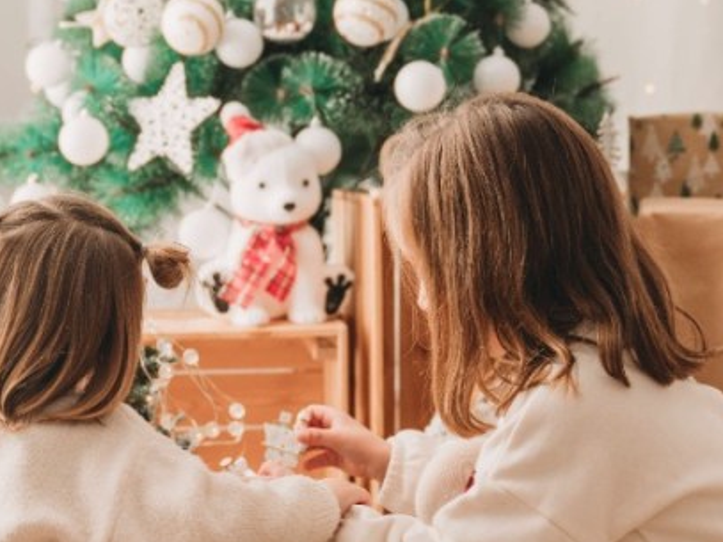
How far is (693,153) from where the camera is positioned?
2.68 metres

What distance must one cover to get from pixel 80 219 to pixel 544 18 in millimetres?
1339

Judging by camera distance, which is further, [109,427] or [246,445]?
[246,445]

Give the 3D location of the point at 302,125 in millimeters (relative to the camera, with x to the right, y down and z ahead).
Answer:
(-87, -215, 2491)

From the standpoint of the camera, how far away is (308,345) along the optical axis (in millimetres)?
2483

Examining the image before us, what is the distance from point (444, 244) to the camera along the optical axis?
1.40 m

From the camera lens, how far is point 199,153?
8.37 feet

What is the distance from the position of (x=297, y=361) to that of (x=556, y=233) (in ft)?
3.81

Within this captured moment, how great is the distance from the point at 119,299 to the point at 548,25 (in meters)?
1.37

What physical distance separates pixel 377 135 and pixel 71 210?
1164 mm

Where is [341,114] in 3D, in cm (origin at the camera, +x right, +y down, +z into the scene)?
(-3, -23, 246)

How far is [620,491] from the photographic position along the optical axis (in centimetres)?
133

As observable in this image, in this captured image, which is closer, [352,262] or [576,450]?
[576,450]

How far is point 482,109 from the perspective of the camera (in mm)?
1414

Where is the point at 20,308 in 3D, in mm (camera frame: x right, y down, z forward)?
(-271, 30, 1323)

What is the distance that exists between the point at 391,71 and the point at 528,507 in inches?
51.0

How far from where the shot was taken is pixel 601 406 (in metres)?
1.33

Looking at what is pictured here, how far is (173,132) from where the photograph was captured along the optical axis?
2467mm

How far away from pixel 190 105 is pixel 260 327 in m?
0.35

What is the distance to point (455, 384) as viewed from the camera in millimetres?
1407
